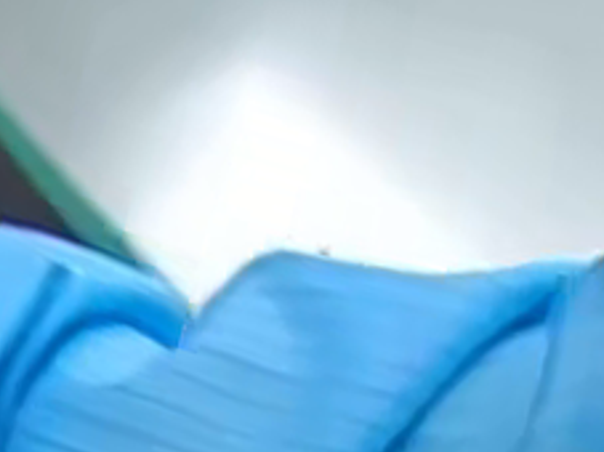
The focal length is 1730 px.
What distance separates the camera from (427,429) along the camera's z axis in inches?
9.80

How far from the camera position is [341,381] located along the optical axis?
25.1cm

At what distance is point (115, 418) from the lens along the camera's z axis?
254 millimetres

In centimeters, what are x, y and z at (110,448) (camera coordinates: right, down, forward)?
(-2.8, 3.2, 25.2)

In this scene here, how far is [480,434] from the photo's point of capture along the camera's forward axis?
0.816ft

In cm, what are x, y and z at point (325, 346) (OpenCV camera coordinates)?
(0.3, 1.8, 25.6)

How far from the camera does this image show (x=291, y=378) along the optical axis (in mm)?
253

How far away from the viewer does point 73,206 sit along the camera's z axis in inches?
21.01

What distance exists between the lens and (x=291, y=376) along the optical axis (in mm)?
253

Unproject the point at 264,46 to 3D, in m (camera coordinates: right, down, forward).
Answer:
(-0.054, -0.261, 2.520)

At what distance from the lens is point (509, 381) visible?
257 millimetres

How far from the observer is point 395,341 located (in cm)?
25.6
